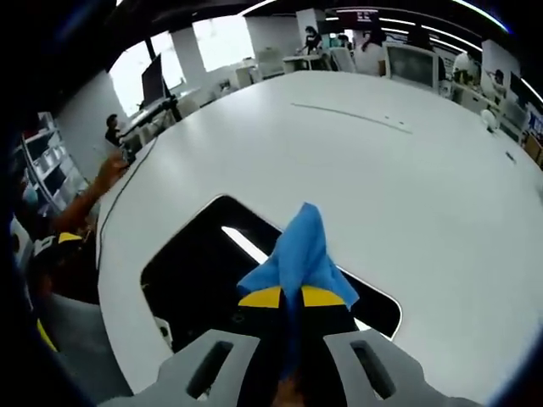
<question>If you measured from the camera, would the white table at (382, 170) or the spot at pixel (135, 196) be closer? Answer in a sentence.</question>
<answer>The white table at (382, 170) and the spot at pixel (135, 196) differ in depth, and the closer of them is the white table at (382, 170).</answer>
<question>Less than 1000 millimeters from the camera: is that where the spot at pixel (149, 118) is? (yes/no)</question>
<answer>yes</answer>
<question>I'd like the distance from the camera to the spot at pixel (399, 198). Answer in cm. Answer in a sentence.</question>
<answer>In camera coordinates, the spot at pixel (399, 198) has a depth of 17.0 centimeters.</answer>
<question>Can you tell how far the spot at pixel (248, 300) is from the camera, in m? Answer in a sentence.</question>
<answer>From the lens, the spot at pixel (248, 300) is about 0.085 meters away.</answer>
